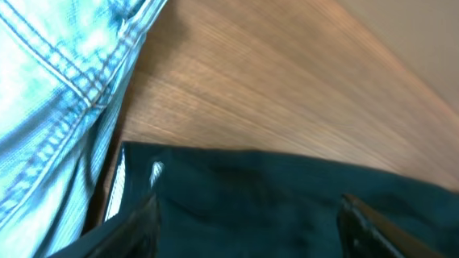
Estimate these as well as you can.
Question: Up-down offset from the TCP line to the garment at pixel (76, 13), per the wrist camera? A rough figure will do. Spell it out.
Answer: Six centimetres up

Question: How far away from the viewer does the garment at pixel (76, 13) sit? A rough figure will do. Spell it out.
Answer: Twelve centimetres

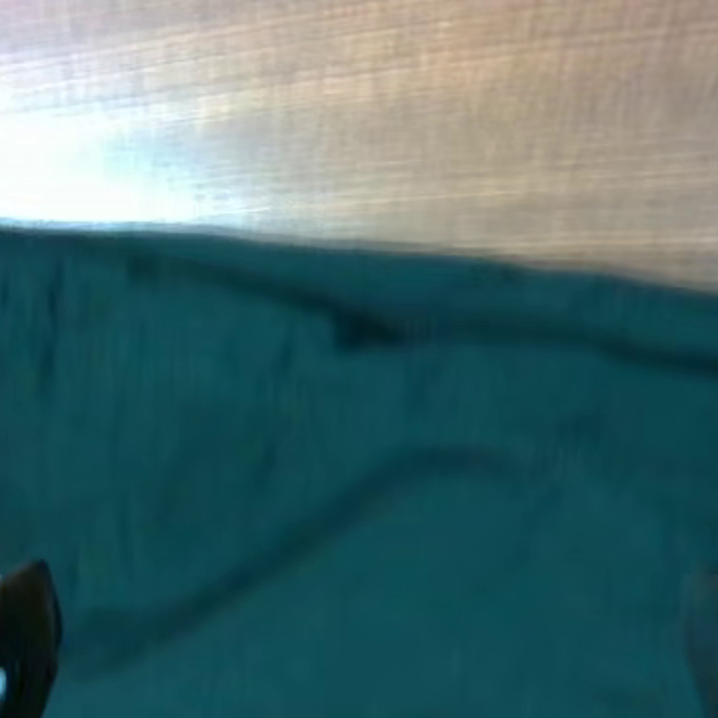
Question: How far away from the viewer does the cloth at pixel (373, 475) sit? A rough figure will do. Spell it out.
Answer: Twenty-five centimetres

